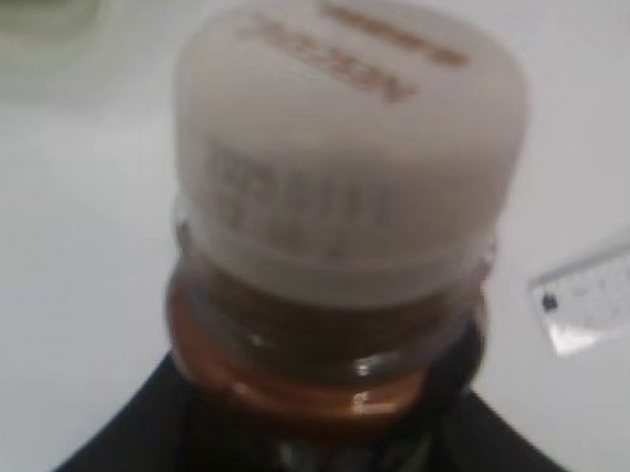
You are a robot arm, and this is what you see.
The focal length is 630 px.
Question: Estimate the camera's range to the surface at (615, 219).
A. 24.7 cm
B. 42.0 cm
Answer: A. 24.7 cm

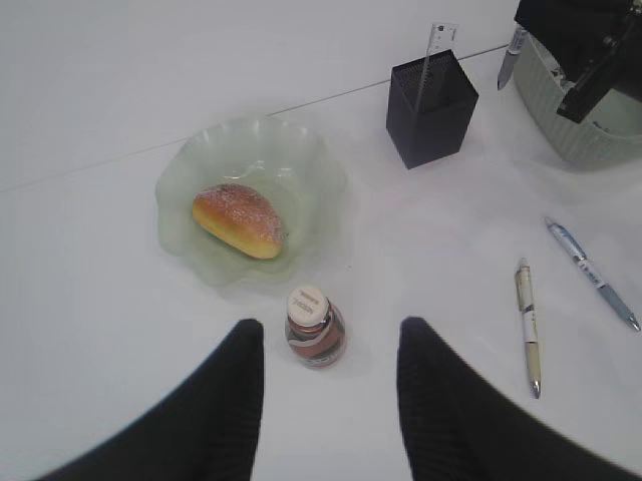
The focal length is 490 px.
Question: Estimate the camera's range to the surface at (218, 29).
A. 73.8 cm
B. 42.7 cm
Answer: A. 73.8 cm

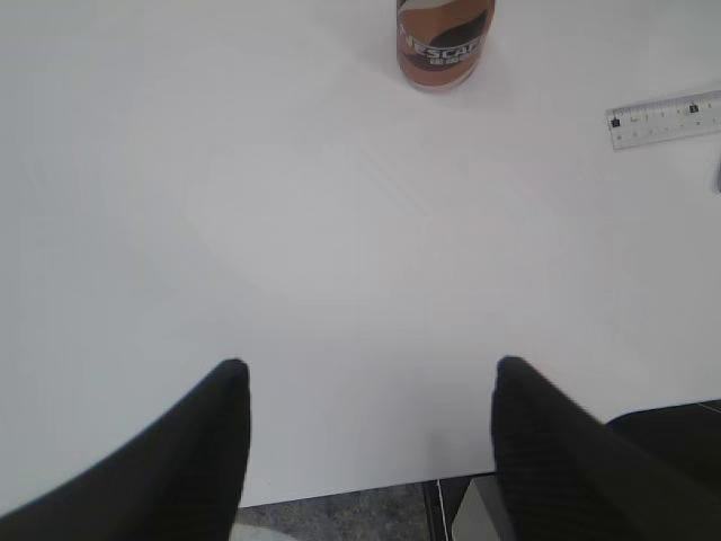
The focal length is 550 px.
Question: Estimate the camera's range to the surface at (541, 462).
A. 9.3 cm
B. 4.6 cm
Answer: A. 9.3 cm

